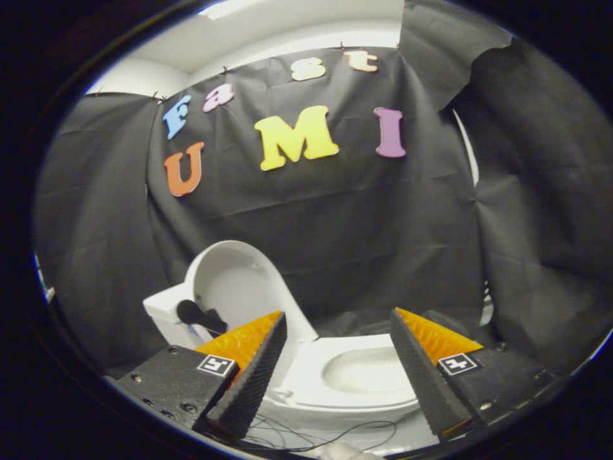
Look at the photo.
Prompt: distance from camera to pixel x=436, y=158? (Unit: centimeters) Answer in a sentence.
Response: The depth of pixel x=436, y=158 is 86.5 cm.

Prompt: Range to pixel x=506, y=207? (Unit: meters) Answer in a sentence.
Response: In this image, the depth of pixel x=506, y=207 is roughly 0.560 m.

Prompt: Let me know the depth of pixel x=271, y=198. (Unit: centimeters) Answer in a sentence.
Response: Measured from the camera, pixel x=271, y=198 is 107.4 cm away.

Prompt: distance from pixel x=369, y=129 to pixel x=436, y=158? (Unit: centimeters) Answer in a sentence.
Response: A string stretched from pixel x=369, y=129 to pixel x=436, y=158 would measure 40.1 cm.

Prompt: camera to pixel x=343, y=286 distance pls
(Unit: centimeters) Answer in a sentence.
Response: The range from the camera to pixel x=343, y=286 is 113.5 cm.

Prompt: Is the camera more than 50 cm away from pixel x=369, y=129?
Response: Yep

